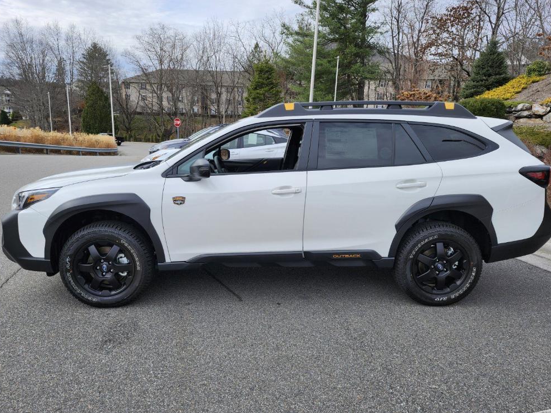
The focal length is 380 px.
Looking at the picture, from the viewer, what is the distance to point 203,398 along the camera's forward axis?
2372 millimetres

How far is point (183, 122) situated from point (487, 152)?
59.0m

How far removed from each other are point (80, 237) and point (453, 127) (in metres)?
3.54

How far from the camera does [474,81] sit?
23.5 m

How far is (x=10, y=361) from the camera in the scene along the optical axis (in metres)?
2.69

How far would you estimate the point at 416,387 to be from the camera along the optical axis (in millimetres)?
2493

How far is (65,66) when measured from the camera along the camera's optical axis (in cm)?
6505

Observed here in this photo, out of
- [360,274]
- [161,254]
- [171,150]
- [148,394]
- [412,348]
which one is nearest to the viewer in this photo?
[148,394]

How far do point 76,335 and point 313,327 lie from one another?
1.91 metres

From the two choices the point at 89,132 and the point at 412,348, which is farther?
the point at 89,132

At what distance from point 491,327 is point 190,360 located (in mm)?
2514

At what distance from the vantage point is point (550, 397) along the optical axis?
7.87 ft

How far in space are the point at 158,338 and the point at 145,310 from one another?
0.53 m

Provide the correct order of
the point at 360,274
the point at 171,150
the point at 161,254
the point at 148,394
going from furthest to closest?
the point at 171,150, the point at 360,274, the point at 161,254, the point at 148,394

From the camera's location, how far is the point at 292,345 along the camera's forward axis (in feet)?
9.76

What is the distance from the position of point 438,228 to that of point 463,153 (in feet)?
2.44

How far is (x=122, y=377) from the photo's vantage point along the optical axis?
8.43 feet

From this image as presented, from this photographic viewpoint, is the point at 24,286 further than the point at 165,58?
No

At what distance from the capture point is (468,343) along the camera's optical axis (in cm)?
303

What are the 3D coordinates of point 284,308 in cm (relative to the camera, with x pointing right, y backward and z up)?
(8, -360, -95)

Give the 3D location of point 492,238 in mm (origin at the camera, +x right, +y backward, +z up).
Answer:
(2006, -3550, -296)

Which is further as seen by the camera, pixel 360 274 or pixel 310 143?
pixel 360 274

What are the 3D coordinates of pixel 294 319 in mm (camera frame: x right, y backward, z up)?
(169, -3380, -994)
